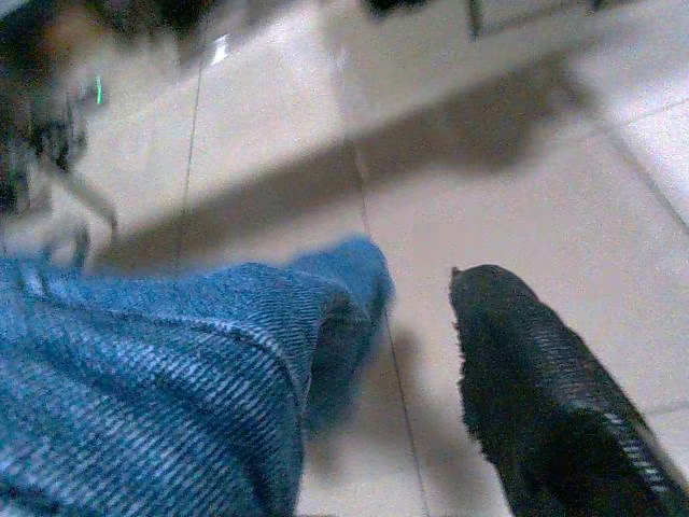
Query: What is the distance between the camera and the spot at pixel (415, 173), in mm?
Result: 997 millimetres.
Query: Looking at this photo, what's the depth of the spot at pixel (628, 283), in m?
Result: 0.732 metres.
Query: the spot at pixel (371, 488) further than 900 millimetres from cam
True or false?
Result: False.
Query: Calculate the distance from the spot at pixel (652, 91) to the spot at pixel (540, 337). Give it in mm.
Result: 1084 millimetres.
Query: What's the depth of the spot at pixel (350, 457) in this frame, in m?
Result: 0.755 metres.
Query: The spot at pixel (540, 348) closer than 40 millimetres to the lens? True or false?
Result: False.
